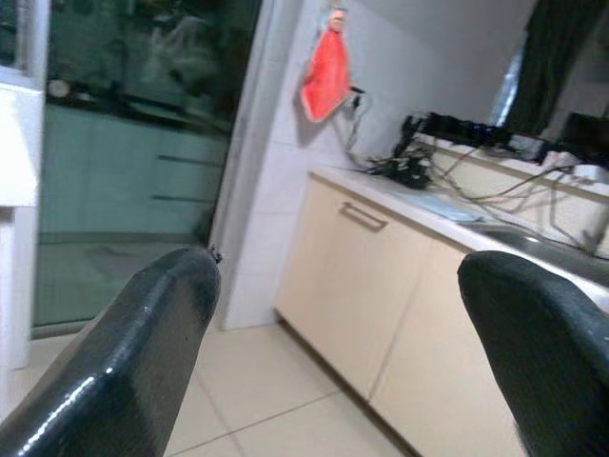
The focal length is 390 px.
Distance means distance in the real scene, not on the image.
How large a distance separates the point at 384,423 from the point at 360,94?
1056 millimetres

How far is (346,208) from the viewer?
3.976ft

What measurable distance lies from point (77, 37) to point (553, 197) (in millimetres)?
1323

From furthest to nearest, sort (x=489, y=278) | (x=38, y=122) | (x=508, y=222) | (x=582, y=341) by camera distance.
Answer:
(x=508, y=222), (x=38, y=122), (x=489, y=278), (x=582, y=341)

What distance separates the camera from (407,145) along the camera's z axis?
138.0 cm

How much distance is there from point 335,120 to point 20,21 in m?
0.830

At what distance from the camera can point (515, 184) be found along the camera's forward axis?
117.1 centimetres

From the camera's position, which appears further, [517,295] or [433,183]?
[433,183]

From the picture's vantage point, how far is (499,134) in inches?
48.59

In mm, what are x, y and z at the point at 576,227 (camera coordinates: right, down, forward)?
(743, -5, 1056)

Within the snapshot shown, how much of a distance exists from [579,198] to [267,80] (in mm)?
945

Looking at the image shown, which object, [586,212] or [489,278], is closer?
[489,278]

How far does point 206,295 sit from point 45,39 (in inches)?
38.21

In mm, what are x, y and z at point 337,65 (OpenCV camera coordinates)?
(90, -479, 1125)

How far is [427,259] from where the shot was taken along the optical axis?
3.354 feet

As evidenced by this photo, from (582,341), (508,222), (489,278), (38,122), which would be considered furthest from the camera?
(508,222)

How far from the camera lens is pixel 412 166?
4.392ft

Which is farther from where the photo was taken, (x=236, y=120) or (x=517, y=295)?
(x=236, y=120)

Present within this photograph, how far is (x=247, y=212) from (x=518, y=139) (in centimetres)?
87.7

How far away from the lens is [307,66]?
3.716ft

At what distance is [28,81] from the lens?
800mm

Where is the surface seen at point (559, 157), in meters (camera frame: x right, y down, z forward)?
(0.717, -0.203, 1.088)

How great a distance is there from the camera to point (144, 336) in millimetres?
63
